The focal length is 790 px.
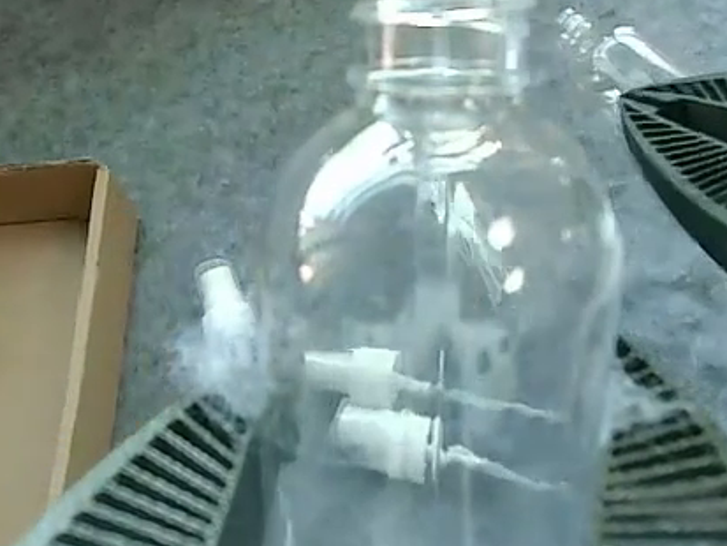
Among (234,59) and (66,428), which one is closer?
(66,428)

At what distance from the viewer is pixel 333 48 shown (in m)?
0.397

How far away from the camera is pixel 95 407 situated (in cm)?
30.4

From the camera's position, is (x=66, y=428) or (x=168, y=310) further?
(x=168, y=310)

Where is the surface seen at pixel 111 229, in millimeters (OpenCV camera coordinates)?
(-104, -18, 323)

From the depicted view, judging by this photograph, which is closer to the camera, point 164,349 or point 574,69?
point 164,349

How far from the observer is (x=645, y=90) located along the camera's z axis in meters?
0.232

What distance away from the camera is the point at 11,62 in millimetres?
417

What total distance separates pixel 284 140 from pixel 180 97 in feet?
0.206

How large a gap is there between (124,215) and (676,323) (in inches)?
9.08

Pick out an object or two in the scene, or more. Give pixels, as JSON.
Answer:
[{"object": "uncapped bottle", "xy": [447, 221]}]

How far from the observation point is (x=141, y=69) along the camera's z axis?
405mm

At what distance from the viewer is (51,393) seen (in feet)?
1.083

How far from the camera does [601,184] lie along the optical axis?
34.8cm

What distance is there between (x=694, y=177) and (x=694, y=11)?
0.718 feet

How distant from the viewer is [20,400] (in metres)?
0.330

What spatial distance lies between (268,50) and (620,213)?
19.1 centimetres

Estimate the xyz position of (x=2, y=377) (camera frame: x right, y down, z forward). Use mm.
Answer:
(-153, 44, 335)
